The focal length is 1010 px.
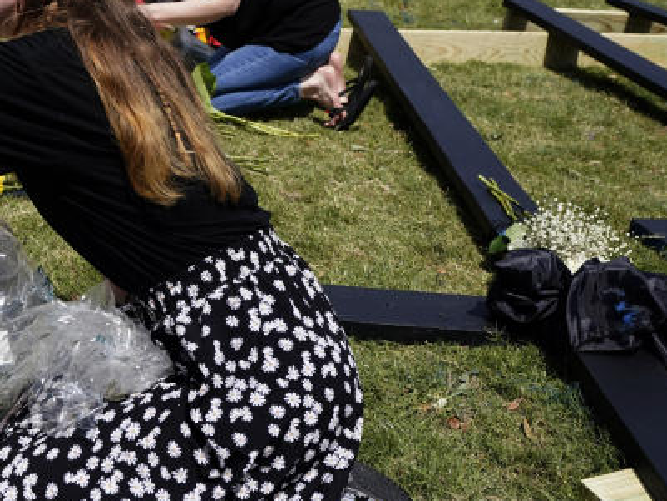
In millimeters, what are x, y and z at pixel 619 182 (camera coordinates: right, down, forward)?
(1334, -335, 4979)

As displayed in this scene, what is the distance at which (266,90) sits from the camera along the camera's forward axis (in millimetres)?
5075

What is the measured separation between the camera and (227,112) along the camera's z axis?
5053mm

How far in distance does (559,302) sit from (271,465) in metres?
1.45

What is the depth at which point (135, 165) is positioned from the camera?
207 centimetres

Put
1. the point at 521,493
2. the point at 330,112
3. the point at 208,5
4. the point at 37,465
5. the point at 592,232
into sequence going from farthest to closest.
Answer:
the point at 330,112, the point at 208,5, the point at 592,232, the point at 521,493, the point at 37,465

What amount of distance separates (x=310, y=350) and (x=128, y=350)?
1.40 ft

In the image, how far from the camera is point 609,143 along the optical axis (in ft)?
17.8

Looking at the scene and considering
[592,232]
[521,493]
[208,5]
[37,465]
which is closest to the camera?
[37,465]

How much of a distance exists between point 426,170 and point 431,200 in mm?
339

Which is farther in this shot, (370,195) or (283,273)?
(370,195)

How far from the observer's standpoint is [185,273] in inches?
87.0

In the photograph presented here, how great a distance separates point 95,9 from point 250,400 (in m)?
0.91

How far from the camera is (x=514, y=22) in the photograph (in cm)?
722

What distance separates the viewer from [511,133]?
543 cm

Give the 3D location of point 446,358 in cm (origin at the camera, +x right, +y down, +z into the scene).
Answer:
(35, 33, 330)

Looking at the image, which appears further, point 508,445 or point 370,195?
point 370,195

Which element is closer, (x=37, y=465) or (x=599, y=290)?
(x=37, y=465)

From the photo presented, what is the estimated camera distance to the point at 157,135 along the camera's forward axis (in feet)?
6.80

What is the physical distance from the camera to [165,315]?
2222 mm

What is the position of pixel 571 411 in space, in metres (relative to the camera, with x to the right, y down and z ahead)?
(0.68, 0.46, 3.12)

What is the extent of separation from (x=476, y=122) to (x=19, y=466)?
3.85 meters

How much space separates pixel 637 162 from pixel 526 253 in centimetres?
211
